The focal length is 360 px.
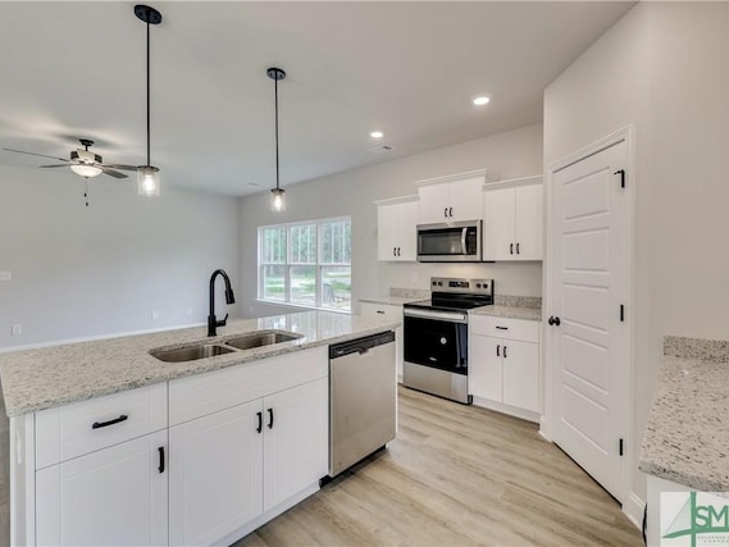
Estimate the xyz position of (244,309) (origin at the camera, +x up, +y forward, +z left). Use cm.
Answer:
(-75, 761, 251)

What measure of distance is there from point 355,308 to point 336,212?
5.05 feet

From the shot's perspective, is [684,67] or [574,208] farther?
[574,208]

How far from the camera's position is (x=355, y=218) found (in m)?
5.34

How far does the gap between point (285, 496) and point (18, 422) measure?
4.07 ft

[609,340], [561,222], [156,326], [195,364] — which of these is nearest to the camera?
[195,364]

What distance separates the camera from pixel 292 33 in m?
2.20

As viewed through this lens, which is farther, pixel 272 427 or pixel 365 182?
pixel 365 182

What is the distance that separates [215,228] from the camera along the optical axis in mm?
7344

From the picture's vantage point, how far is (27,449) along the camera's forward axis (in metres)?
1.23

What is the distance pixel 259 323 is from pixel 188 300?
5087 mm

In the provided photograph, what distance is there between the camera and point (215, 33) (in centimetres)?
223

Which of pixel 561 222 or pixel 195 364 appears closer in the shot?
pixel 195 364

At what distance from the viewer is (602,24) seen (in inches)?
80.4

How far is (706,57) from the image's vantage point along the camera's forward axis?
1.61m

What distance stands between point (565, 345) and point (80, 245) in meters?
6.82

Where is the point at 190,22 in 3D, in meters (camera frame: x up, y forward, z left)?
(1.46, 2.13, 1.01)

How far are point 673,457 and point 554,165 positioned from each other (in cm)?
233

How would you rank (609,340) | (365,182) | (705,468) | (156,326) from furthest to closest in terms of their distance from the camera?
(156,326), (365,182), (609,340), (705,468)

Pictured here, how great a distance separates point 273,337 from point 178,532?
110 centimetres

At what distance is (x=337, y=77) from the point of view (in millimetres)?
2697

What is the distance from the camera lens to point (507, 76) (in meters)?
2.62

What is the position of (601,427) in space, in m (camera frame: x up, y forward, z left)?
(-0.95, 2.14, -1.47)
